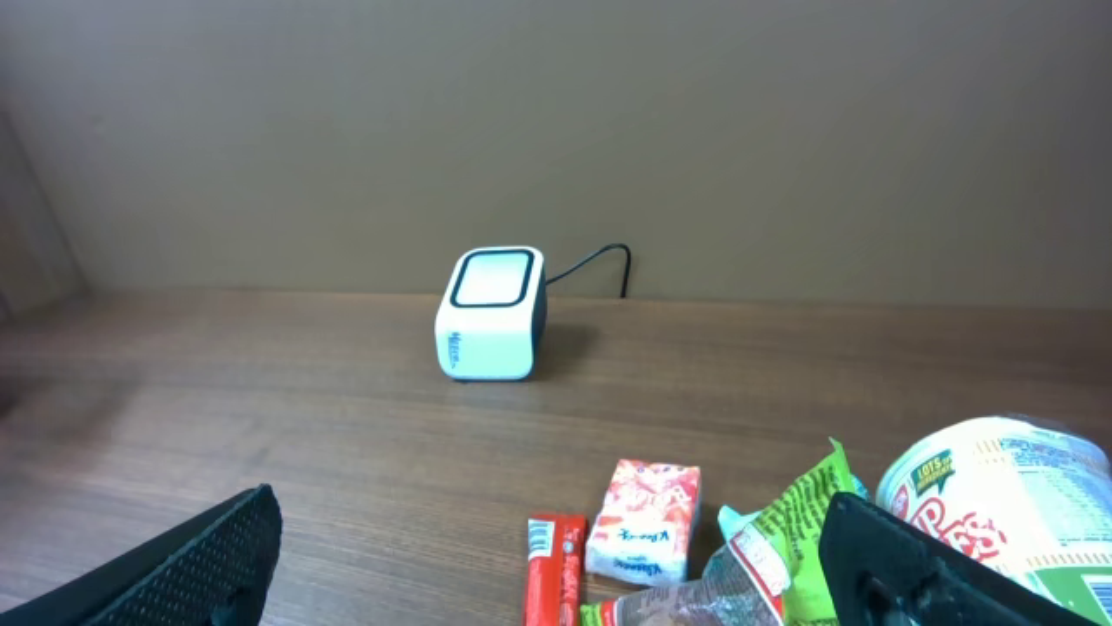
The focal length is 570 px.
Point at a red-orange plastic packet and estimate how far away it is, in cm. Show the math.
Location: (558, 531)
Endpoints: (529, 568), (581, 572)
Size in the image = sqrt((581 - 529)^2 + (572 - 568)^2) = 52 px
Physical size ≈ 2.8 cm
Depth = focal length * physical size / size in the image = 570 * 2.8 / 52 = 30.7 cm
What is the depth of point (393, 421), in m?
0.464
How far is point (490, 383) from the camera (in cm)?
50.4
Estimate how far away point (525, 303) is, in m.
0.499
